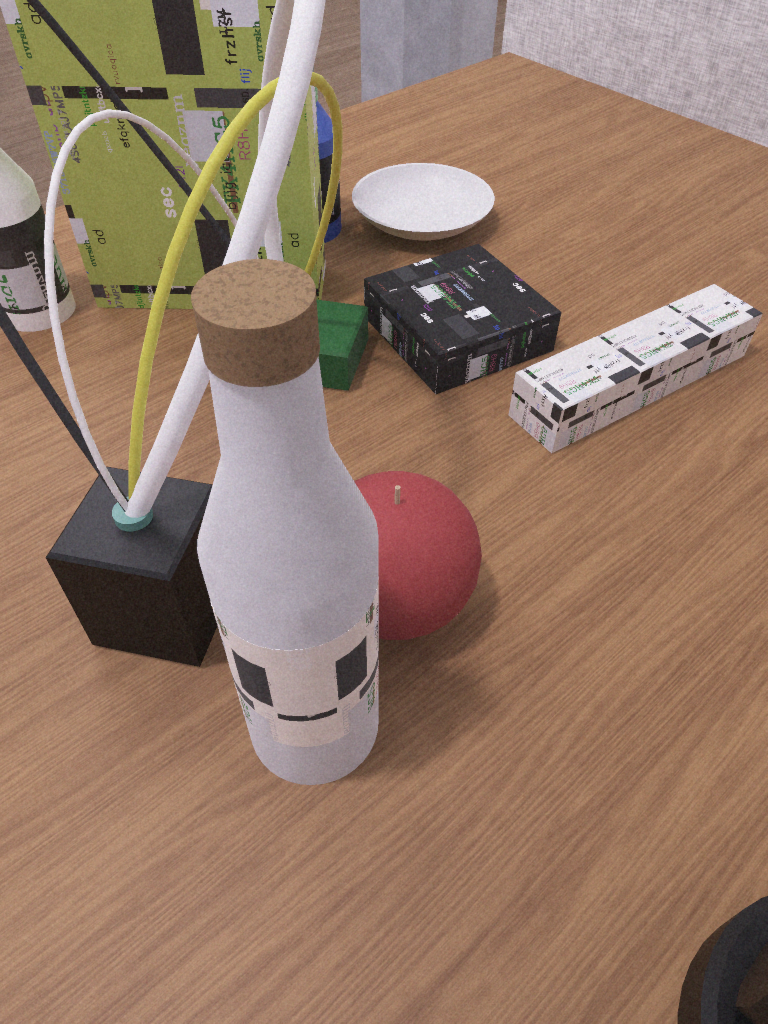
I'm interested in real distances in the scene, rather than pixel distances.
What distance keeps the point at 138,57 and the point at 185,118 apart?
40 mm

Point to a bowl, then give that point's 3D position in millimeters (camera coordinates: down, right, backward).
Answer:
[422, 200], at (-278, 34, -682)

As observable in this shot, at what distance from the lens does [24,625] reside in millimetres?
393

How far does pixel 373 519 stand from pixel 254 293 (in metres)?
0.094

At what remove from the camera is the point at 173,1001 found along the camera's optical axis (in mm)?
286

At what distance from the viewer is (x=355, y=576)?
0.242 m

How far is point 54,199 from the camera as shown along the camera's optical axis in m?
0.285

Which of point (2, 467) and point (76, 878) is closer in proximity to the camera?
point (76, 878)

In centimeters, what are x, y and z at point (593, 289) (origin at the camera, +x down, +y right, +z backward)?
(-17.4, 16.4, -59.7)

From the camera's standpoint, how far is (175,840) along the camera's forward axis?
324 millimetres

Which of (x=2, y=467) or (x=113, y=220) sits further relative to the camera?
(x=113, y=220)

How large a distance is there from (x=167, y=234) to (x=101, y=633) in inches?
11.73

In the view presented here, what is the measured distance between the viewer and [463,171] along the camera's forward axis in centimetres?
67.6

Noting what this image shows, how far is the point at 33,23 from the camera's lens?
1.427 feet

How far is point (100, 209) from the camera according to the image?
51.8cm

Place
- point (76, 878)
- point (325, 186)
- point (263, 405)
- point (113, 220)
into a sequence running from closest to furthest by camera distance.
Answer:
point (263, 405) → point (76, 878) → point (113, 220) → point (325, 186)

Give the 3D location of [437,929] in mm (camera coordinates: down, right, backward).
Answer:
(165, 21, -302)

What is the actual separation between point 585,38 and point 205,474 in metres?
0.719
